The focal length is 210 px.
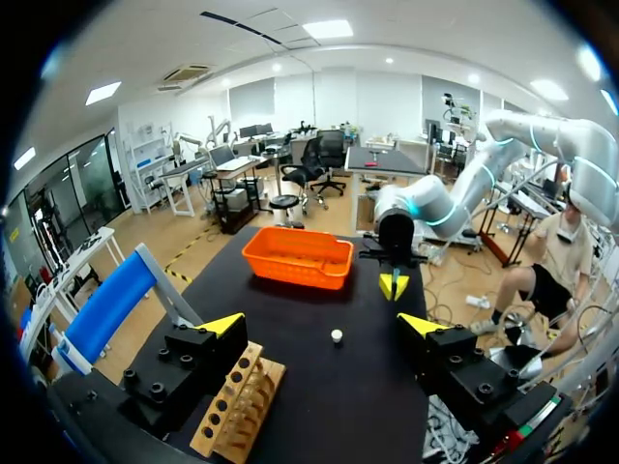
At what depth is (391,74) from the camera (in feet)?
11.019

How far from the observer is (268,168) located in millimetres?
4586

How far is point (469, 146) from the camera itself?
5.089ft

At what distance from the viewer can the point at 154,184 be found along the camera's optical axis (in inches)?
116.86

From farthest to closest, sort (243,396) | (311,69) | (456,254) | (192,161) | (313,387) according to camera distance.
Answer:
(311,69)
(192,161)
(456,254)
(313,387)
(243,396)

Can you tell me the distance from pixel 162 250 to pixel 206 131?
404.7 centimetres

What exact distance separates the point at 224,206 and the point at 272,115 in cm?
400.3

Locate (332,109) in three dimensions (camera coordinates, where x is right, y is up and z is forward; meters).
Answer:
(0.300, 3.204, 4.223)

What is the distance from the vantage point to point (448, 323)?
1.174m

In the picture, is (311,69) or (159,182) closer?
(159,182)

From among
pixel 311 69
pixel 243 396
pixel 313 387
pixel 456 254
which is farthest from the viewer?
pixel 311 69

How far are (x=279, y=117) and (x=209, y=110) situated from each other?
2.043m

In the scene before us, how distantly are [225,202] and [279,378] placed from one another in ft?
7.069

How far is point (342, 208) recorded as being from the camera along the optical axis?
2.710 meters

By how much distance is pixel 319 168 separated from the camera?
2.488 m

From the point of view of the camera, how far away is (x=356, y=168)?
5.284 ft

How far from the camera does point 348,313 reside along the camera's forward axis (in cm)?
47.7

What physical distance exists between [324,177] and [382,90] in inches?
108.48

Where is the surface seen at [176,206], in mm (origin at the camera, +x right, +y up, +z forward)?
(-2704, 677, 3158)

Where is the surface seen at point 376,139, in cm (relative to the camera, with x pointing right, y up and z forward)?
(103.9, 187.3, 332.5)

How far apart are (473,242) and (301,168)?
2.130 metres

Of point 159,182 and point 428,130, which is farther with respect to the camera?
point 428,130
